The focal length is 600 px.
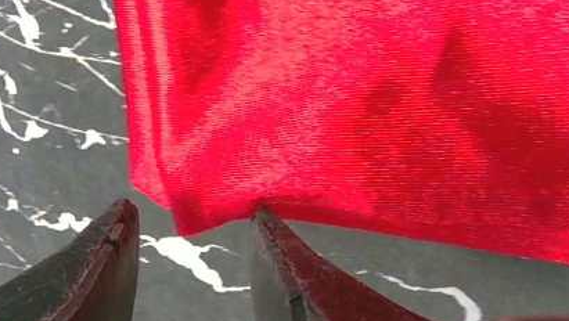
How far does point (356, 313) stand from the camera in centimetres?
8.3

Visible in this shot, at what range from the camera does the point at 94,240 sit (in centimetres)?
11.1

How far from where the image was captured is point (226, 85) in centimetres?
14.7

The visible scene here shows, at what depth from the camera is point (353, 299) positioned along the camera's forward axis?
3.51 inches

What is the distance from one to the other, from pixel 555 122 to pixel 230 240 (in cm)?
9.9

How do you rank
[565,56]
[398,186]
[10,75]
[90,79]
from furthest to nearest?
1. [10,75]
2. [90,79]
3. [398,186]
4. [565,56]

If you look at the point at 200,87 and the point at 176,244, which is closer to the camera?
the point at 200,87

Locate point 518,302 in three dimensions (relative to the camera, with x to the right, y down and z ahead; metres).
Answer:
(0.052, 0.032, 0.144)

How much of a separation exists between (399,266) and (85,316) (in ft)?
0.31

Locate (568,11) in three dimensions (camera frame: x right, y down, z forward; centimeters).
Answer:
(5.1, -2.7, 11.5)

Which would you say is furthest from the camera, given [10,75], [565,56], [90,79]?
[10,75]

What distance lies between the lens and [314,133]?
143 mm

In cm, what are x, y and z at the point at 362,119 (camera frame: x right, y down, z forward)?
(1.7, -0.9, 13.8)

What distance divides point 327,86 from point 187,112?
3.7cm

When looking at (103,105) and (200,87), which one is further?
(103,105)

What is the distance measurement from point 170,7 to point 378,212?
0.07m

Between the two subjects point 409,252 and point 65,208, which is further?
point 65,208

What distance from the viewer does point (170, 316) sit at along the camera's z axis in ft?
0.70

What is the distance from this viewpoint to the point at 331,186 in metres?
0.15

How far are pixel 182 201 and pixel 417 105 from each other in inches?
2.57

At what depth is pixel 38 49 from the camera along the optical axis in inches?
8.00

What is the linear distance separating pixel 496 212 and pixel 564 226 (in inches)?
0.49

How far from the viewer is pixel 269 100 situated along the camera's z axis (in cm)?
14.4
